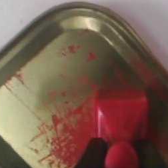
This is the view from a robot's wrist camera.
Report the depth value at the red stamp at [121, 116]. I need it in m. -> 0.11 meters
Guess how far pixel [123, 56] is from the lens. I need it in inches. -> 6 inches
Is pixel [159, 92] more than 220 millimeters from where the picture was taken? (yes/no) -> no
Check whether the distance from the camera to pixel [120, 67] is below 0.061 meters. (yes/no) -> no
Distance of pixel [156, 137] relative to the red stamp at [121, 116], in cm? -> 4 centimeters
